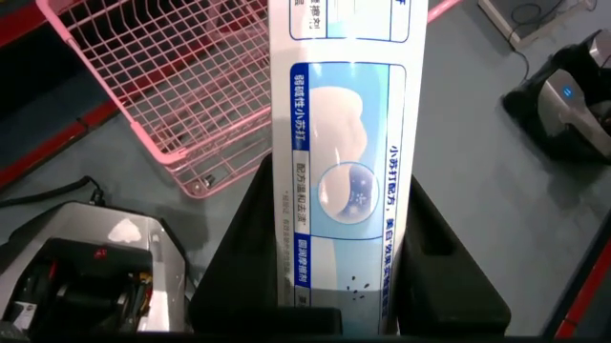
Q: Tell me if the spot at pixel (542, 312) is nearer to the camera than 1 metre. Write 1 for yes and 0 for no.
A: 0
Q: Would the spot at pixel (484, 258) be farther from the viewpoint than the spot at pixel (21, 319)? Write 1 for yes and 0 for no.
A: 1
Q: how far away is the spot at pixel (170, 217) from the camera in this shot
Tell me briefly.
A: That's 1.16 metres.
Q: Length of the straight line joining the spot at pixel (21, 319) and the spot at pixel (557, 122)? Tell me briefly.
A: Straight line: 2.04 metres.
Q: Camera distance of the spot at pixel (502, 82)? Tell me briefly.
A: I'd estimate 1.50 metres.
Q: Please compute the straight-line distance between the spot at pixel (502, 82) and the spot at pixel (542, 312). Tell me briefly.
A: 1.10 metres or so.
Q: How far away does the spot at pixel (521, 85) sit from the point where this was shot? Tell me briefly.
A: Close to 1.48 metres.
